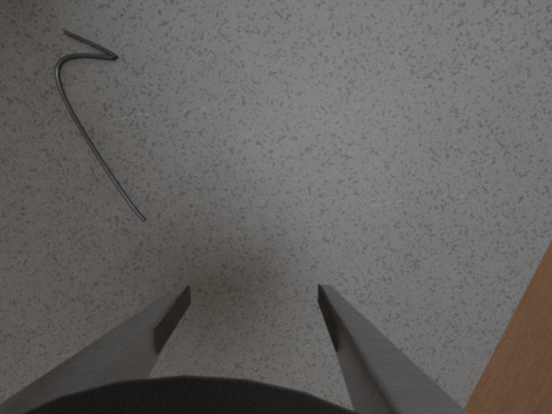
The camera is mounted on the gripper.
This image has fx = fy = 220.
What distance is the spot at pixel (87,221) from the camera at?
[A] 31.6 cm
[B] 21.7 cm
B
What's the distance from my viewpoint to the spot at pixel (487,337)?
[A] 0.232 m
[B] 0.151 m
A
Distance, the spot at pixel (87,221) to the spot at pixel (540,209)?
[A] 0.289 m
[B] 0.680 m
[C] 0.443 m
C
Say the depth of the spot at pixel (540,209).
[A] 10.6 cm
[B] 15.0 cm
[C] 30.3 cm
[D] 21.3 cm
D
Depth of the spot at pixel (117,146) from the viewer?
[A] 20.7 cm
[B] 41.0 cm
A
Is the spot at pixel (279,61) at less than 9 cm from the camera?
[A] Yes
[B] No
B
